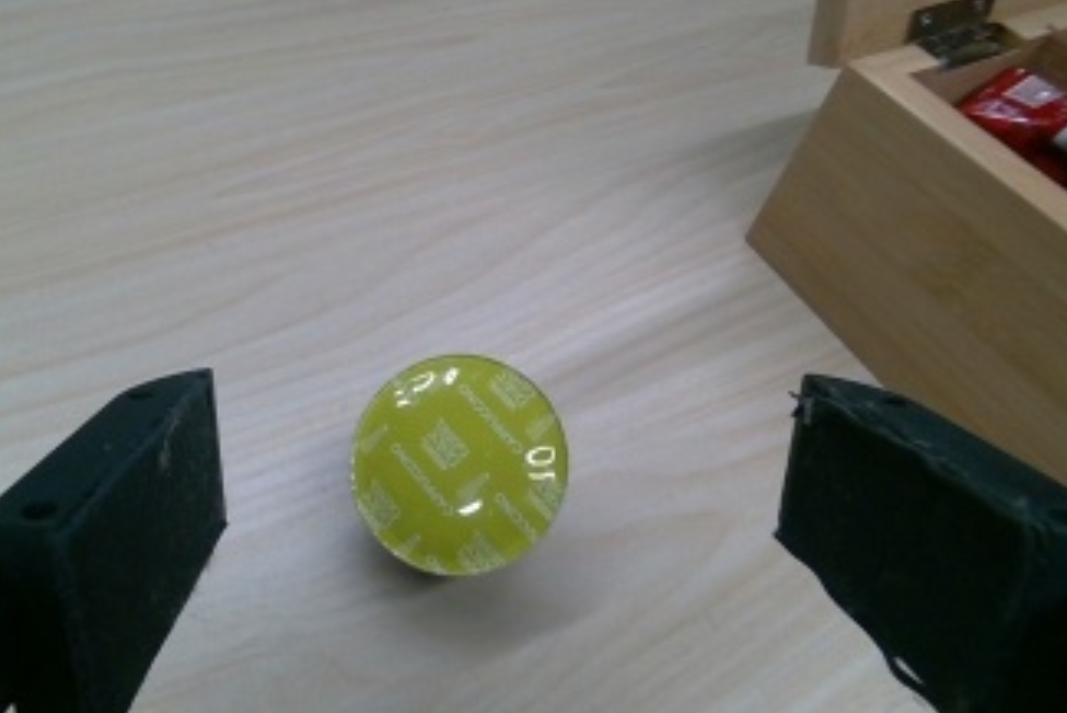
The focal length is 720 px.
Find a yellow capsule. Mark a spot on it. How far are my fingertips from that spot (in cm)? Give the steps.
Where the fingertips would meet: at (500, 422), depth ≈ 11.4 cm
Yellow capsule: at (461, 464), depth ≈ 16.9 cm
Ahead = object depth - fingertip depth = 16.9 - 11.4 = 5.5 cm
Right of the fingertips ≈ -0.5 cm
Down from the fingertips ≈ 1.4 cm
Straight-line distance = sqrt(ahead^2 + right^2 + down^2) = sqrt(5.5^2 + (-0.5)^2 + 1.4^2) = 5.7 cm
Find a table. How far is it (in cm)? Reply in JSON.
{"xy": [241, 179], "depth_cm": 27.5}
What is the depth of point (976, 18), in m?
0.227
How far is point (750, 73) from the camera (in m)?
0.337
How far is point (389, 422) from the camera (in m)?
0.175
